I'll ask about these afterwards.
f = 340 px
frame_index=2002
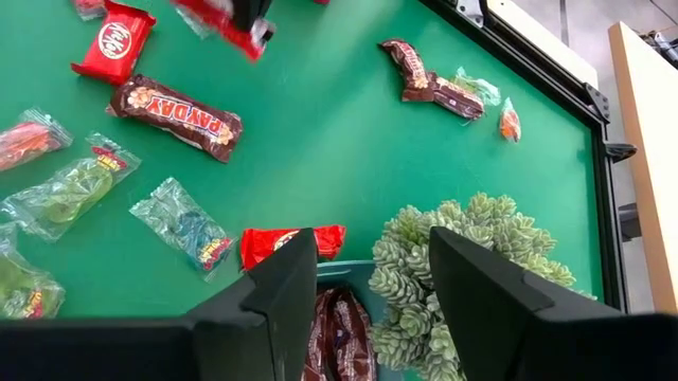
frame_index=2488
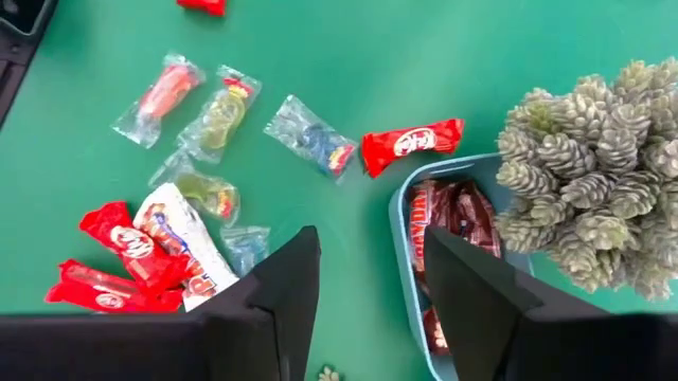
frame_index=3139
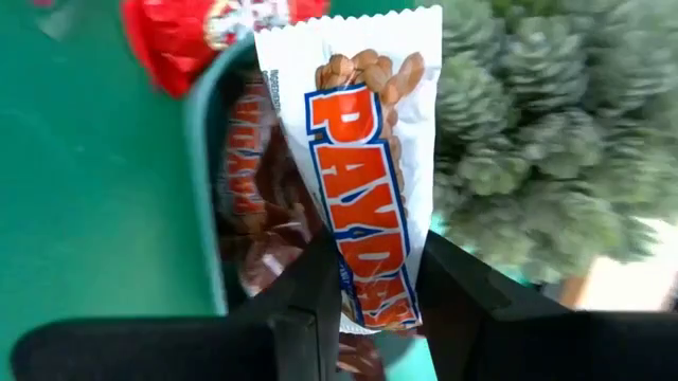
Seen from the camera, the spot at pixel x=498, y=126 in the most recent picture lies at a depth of 10.3 cm.
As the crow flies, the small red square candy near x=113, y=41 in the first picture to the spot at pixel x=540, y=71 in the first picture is 58.5 cm.
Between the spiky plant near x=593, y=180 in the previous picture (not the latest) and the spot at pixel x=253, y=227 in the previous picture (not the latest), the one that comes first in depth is the spiky plant near x=593, y=180 in the previous picture (not the latest).
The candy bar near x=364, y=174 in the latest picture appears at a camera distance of 7.8 cm.
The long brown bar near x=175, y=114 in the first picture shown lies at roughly 26.3 cm from the camera.
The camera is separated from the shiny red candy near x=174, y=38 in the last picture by 11.9 cm.
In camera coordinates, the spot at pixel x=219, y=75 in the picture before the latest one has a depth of 27.4 cm.
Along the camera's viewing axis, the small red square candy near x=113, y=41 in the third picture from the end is 27.1 cm out.
